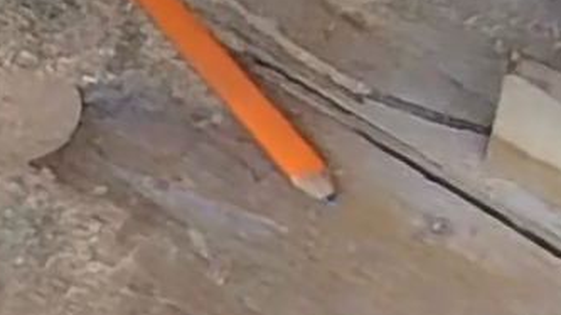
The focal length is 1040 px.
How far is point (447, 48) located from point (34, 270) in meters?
0.144

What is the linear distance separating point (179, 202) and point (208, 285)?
29mm

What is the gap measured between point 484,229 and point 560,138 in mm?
43

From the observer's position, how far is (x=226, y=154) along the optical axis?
12.84 inches

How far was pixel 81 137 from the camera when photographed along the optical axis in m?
0.338

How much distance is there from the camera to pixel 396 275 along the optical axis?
0.985 ft

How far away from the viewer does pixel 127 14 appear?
35.5 centimetres

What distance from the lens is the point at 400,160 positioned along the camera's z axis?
1.050 feet

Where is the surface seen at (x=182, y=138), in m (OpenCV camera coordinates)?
(-0.030, -0.006, 0.333)

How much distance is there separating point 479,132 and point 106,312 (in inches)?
4.82

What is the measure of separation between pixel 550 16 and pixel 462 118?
0.167ft

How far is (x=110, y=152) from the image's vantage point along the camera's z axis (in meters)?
0.333

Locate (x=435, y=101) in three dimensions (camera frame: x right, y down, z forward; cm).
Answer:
(4.9, -1.8, 33.0)

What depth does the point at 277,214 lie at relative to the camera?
0.314 m

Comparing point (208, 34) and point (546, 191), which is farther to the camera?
point (208, 34)

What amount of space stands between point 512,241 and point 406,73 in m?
0.067

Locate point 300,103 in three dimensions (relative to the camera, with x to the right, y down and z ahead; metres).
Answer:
(0.007, -0.017, 0.334)

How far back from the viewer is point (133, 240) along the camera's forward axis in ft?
1.035

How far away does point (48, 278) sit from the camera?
0.312 m
